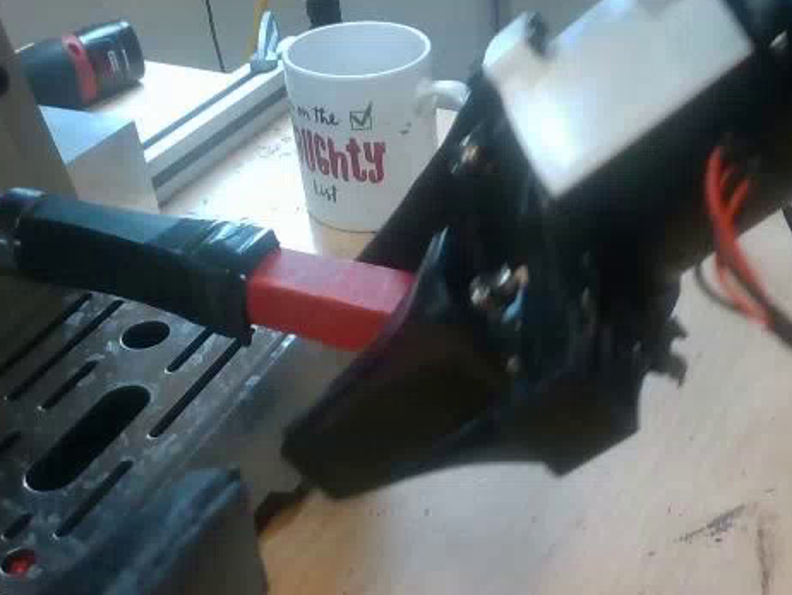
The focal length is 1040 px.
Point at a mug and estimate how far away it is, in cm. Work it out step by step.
Position in the image: (355, 115)
Endpoints: (294, 147), (437, 123)
Span in the image = √((437 - 294)² + (147 - 123)²) = 145 px
True span ≈ 8.0 cm
Depth = focal length × true span / span in the image = 1040 × 8.0 / 145 = 57.4 cm
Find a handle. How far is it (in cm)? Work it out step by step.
Position in the image: (141, 254)
Endpoints: (160, 309), (188, 216)
Span in the image = √((188 - 160)² + (309 - 216)²) = 97 px
True span ≈ 2.8 cm
Depth = focal length × true span / span in the image = 1040 × 2.8 / 97 = 30.0 cm
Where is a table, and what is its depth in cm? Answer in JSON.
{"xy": [724, 441], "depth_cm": 44.6}
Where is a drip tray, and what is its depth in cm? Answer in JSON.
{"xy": [72, 424], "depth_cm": 37.8}
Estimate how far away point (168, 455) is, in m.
0.36
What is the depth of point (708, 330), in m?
0.51
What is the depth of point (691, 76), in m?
0.20
